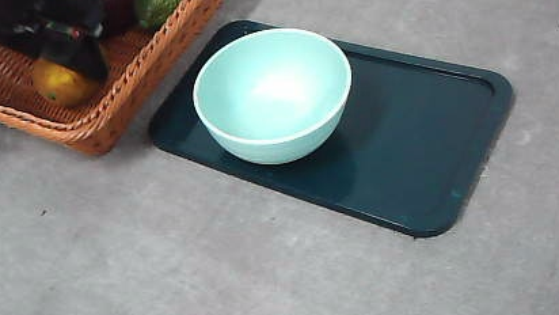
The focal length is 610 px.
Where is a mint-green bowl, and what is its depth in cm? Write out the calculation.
Position in the image: (269, 97)
Edge pixels: (214, 139), (337, 47)
Size in the image = √((337 − 214)² + (139 − 47)²) = 154 px
True size ≈ 11.9 cm
Depth = focal length × true size / size in the image = 610 × 11.9 / 154 = 47.1 cm
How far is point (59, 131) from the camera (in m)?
0.49
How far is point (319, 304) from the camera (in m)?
0.42
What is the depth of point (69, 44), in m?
0.50
